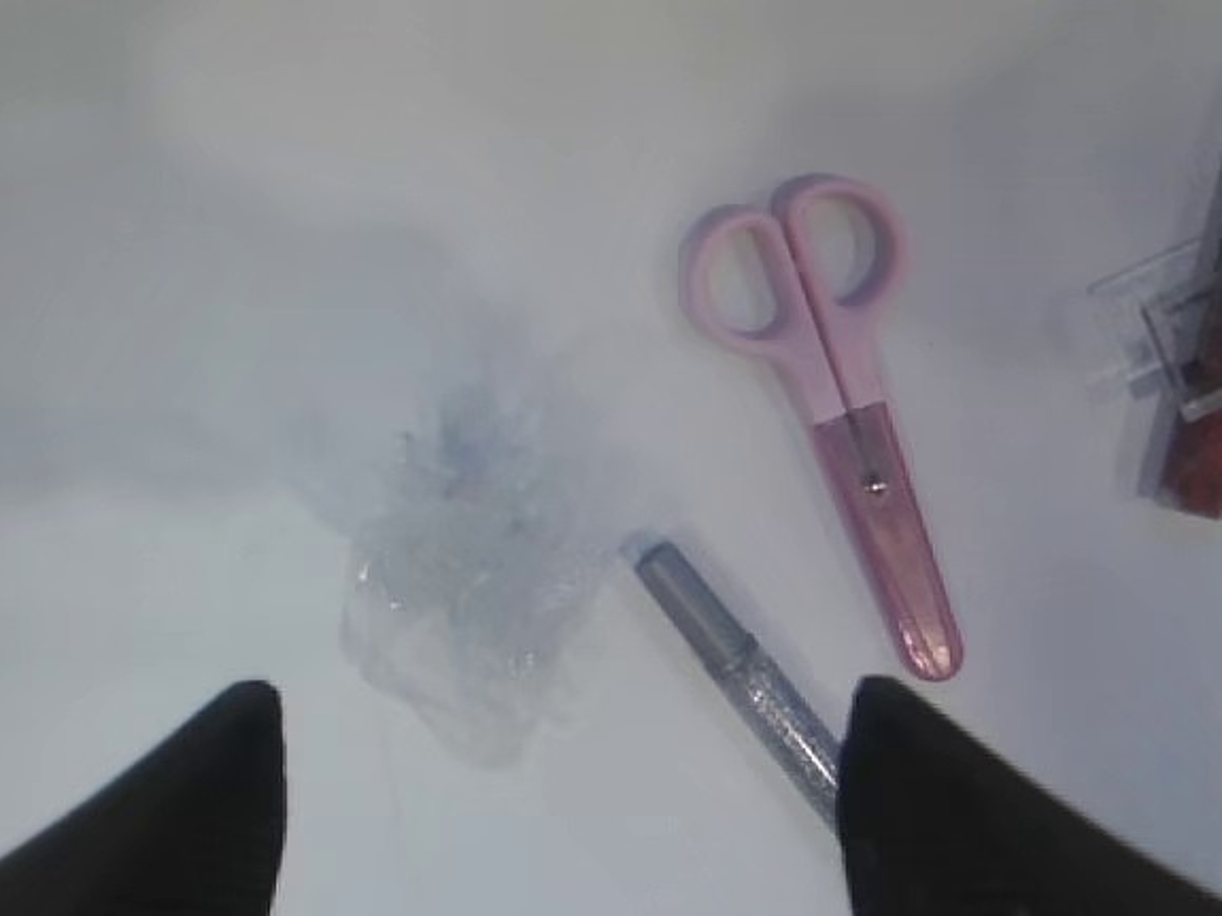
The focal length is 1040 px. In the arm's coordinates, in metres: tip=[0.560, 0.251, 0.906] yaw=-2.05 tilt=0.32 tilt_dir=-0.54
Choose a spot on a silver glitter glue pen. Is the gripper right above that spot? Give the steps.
Silver glitter glue pen: at (751, 681)
Where the gripper would land: (544, 577)
Offset right in the image ≈ 0.049 m
Offset up in the image ≈ -0.023 m
Image right, in the arm's axes = (cos(yaw), sin(yaw)) = (cos(-2.05), sin(-2.05)) = (-0.461, -0.887)
Image up, in the arm's axes = (-sin(yaw), cos(yaw)) = (0.887, -0.461)
Move = offset right × image right + offset up × image up = 0.049 × (-0.461, -0.887) + (-0.023) × (0.887, -0.461) = (-0.043, -0.033) m
Target = tip + move = (0.560, 0.251) + (-0.043, -0.033) = (0.517, 0.218) m
Distance to move = √((-0.043)² + (-0.033)²) = 0.054 m
Lined up (within 0.02 m)? 0.054 ≥ 0.02, so no
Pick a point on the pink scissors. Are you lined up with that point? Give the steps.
Pink scissors: at (819, 341)
Where the gripper would land: (544, 577)
Offset right in the image ≈ 0.065 m
Offset up in the image ≈ 0.057 m
Image right, in the arm's axes = (cos(yaw), sin(yaw)) = (cos(-2.05), sin(-2.05)) = (-0.461, -0.887)
Image up, in the arm's axes = (-sin(yaw), cos(yaw)) = (0.887, -0.461)
Move = offset right × image right + offset up × image up = 0.065 × (-0.461, -0.887) + 0.057 × (0.887, -0.461) = (0.021, -0.084) m
Target = tip + move = (0.560, 0.251) + (0.021, -0.084) = (0.581, 0.167) m
Distance to move = √(0.021² + (-0.084)²) = 0.087 m
Lined up (within 0.02 m)? 0.087 ≥ 0.02, so no
